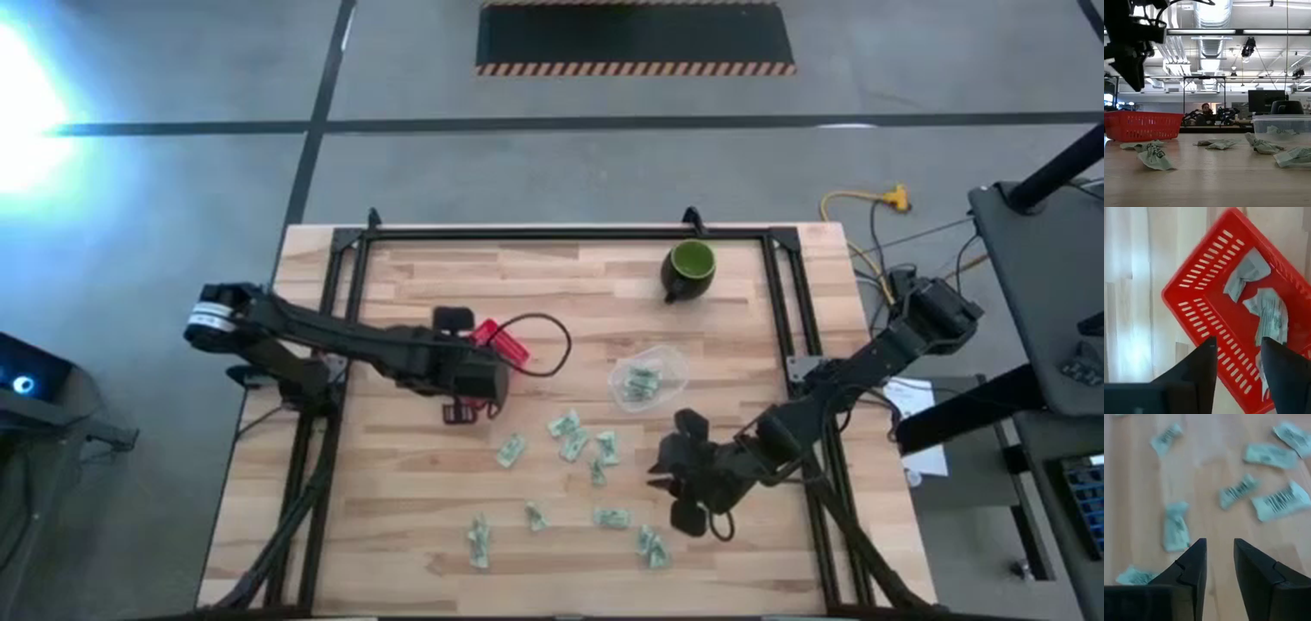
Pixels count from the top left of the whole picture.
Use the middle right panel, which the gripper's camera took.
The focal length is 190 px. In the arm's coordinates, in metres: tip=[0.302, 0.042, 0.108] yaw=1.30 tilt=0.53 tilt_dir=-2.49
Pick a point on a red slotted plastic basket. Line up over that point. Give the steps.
Red slotted plastic basket: at (1204, 298)
Where the gripper would land: (1268, 328)
Error right in the picture ≈ -0.082 m
Error up in the picture ≈ 0.031 m
Picture right, in the arm's axes = (cos(yaw), sin(yaw)) = (cos(1.30), sin(1.30)) = (0.267, 0.964)
Picture up, in the arm's axes = (-sin(yaw), cos(yaw)) = (-0.964, 0.267)
Move = error right × picture right + error up × picture up = -0.082 × (0.267, 0.964) + 0.031 × (-0.964, 0.267) = (-0.052, -0.071) m
Target = tip + move = (0.302, 0.042) + (-0.052, -0.071) = (0.250, -0.029) m
Distance to move = √((-0.052)² + (-0.071)²) = 0.088 m
Lined up already (within 0.02 m)? 0.088 ≥ 0.02, so no
